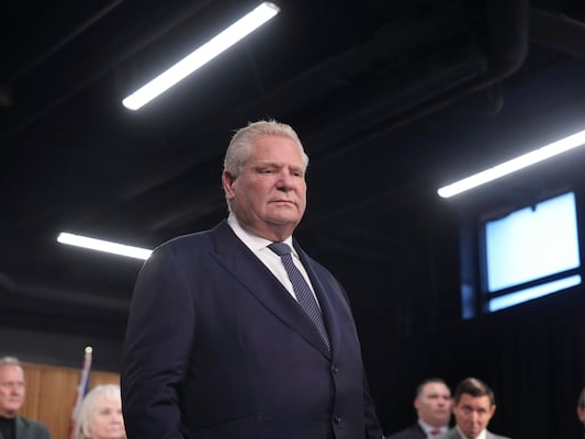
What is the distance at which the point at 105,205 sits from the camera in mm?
8039

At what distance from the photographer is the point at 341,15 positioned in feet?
21.9

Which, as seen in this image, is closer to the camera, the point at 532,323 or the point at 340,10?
the point at 340,10

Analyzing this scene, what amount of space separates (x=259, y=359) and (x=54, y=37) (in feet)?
14.8

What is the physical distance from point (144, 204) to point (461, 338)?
3.13m

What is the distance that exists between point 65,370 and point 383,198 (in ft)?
12.7

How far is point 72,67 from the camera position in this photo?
611 centimetres

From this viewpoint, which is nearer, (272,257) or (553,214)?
(272,257)

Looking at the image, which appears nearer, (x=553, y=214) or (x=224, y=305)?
(x=224, y=305)

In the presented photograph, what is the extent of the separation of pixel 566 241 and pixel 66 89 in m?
4.50

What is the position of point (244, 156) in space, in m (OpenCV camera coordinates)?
(-0.10, -0.13, 1.93)

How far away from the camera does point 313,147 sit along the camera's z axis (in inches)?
267

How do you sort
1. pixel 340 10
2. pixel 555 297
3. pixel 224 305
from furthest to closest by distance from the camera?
pixel 555 297
pixel 340 10
pixel 224 305

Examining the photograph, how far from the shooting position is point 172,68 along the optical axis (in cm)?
546

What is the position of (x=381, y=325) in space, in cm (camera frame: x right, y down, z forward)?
(96, 114, 1020)

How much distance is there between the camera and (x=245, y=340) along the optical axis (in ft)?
5.66

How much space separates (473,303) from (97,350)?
4.14 m

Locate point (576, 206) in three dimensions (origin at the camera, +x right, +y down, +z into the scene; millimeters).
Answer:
(2451, -109, 8129)

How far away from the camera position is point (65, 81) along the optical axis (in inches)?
244

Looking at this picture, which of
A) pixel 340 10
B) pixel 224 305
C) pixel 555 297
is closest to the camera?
pixel 224 305

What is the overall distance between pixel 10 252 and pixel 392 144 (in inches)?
156

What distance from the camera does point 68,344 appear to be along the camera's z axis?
10.2 metres

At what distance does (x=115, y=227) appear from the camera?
8.87 meters
